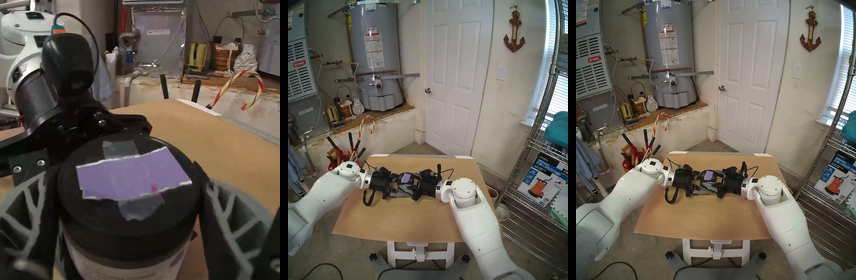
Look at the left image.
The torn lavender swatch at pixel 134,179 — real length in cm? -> 5.2 cm
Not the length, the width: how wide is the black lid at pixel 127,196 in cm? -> 6.3 cm
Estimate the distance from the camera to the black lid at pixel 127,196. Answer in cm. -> 9.0 cm
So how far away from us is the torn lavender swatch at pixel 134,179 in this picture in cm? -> 9.9 cm
